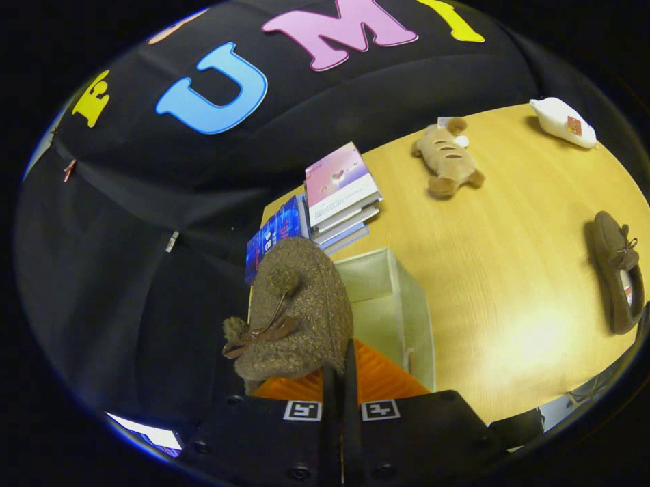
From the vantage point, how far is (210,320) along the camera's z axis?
803 millimetres

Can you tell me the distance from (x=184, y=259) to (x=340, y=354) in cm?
95.1

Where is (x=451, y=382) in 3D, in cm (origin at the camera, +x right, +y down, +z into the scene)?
(19.4, 25.0, 24.4)

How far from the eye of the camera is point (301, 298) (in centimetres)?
13.4

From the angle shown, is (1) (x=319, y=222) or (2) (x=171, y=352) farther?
(2) (x=171, y=352)

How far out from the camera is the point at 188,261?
84.4 centimetres

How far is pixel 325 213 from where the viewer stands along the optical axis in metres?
0.443

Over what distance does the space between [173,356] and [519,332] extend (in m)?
1.029

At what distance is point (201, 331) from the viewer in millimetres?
752

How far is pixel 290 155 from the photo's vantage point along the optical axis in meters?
0.698

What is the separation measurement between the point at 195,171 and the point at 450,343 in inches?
36.80

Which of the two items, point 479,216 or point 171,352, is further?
point 171,352

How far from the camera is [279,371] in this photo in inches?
3.65

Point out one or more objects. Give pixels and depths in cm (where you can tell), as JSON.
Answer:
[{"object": "blue book", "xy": [271, 236], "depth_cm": 61.0}, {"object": "wooden table", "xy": [500, 284], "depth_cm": 27.4}, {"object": "brown fuzzy shoe", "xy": [295, 309], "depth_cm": 12.9}, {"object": "open white storage box", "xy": [408, 309]}, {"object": "brown plush toy", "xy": [447, 160], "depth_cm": 37.1}]

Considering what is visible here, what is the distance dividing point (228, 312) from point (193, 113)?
2.914 feet

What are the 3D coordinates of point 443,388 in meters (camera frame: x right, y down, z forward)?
(0.182, 0.263, 0.245)

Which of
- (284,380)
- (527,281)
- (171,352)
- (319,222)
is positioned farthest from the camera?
(171,352)

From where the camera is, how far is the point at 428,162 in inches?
16.79
